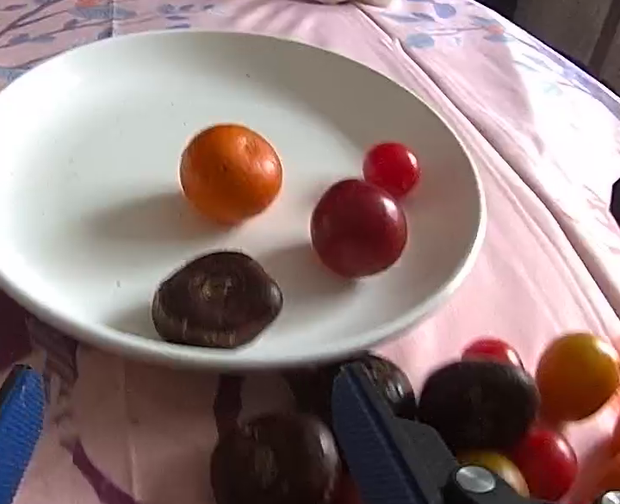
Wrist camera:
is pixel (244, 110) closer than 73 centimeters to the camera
yes
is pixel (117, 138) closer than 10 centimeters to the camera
no
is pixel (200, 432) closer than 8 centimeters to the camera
no
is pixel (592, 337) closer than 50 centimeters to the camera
yes
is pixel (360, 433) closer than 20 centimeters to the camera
yes
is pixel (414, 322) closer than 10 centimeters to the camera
no
